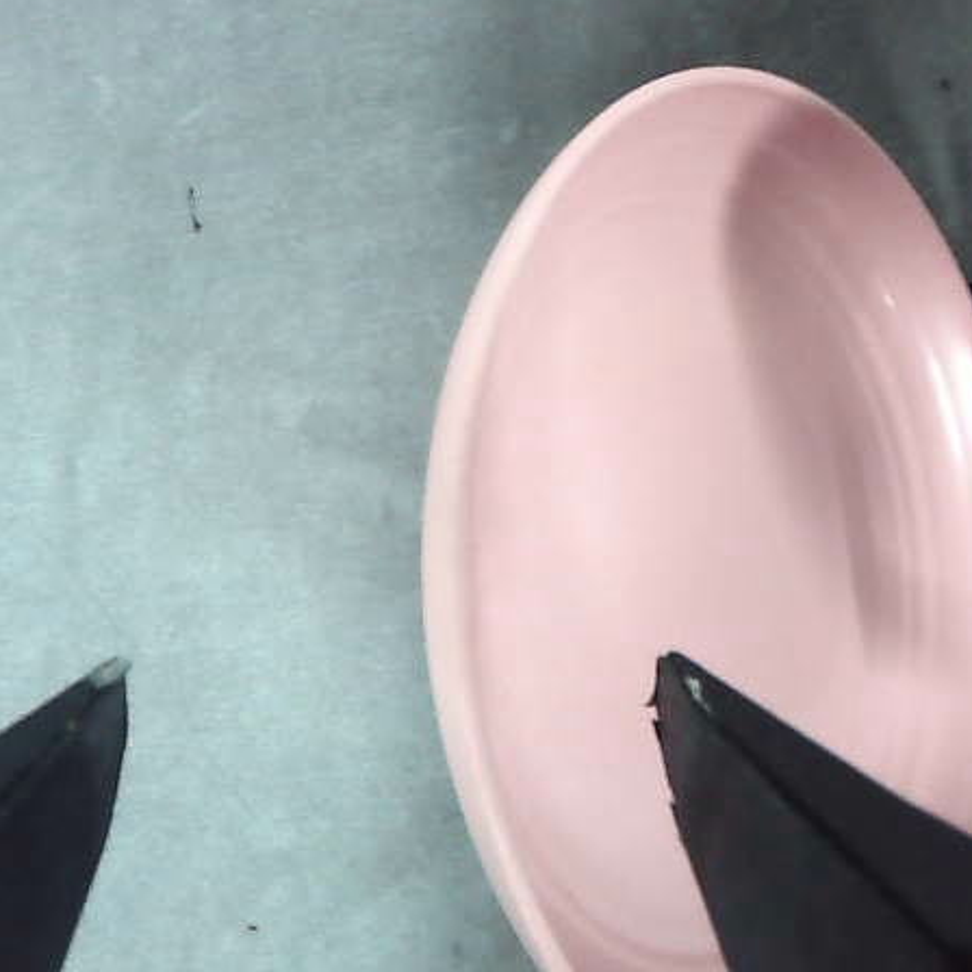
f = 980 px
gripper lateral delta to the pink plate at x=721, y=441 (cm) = 7.8 right
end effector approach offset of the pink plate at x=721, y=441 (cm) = 12.0
